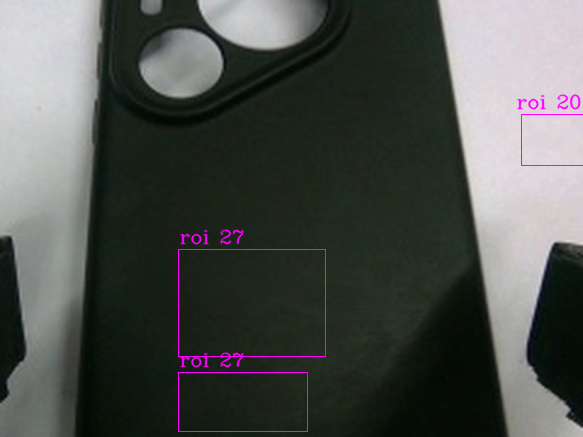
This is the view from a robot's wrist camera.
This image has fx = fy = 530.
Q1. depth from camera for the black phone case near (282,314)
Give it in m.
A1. 0.096 m.

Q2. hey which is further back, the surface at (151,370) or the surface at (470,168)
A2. The surface at (470,168).

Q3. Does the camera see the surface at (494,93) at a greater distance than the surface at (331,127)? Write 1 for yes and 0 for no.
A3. 1

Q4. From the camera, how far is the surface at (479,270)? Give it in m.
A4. 0.106 m.

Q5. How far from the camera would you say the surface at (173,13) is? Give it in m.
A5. 0.114 m.

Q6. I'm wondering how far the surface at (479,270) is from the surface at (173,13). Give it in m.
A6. 0.082 m.

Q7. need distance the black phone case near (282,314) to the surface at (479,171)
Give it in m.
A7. 0.058 m.

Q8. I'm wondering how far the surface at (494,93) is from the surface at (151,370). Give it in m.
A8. 0.100 m.

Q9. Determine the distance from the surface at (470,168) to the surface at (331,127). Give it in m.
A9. 0.035 m.

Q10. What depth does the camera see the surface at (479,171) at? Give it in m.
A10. 0.124 m.

